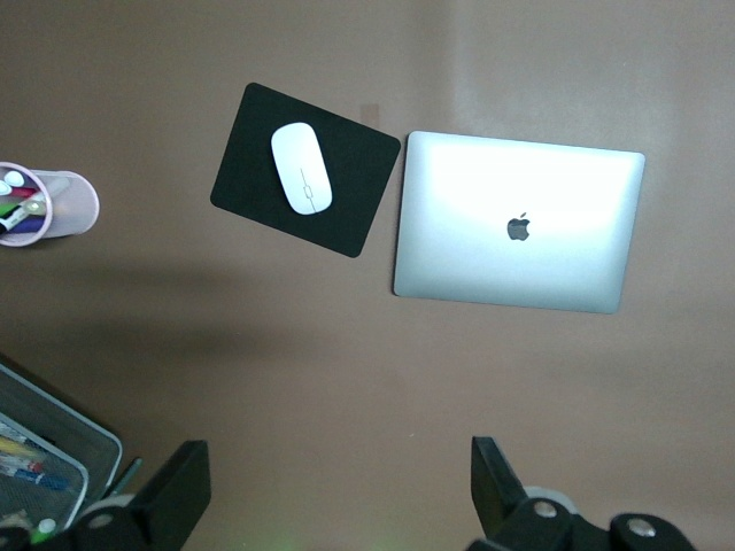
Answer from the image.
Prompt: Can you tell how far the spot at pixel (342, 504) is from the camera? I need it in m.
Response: About 0.647 m.

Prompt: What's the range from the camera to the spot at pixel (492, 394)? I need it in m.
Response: About 0.617 m.

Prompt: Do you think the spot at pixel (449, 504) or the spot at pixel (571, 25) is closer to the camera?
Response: The spot at pixel (571, 25).

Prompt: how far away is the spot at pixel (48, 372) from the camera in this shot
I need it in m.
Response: About 0.613 m.

